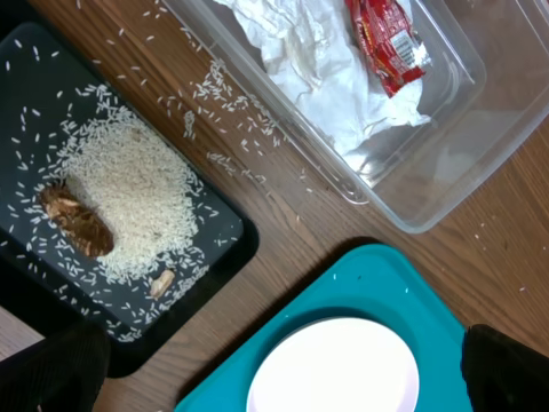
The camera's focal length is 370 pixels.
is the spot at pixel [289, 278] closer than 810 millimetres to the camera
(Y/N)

Y

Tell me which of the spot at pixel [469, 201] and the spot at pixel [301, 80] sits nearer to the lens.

spot at pixel [301, 80]

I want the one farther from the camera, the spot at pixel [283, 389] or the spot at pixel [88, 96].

spot at pixel [283, 389]

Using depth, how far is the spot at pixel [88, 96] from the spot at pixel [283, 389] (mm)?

330

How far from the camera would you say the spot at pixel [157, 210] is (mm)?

329

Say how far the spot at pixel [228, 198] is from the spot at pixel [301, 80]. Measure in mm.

121

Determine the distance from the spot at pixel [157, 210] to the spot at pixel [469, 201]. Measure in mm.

315

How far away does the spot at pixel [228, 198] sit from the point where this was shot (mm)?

341

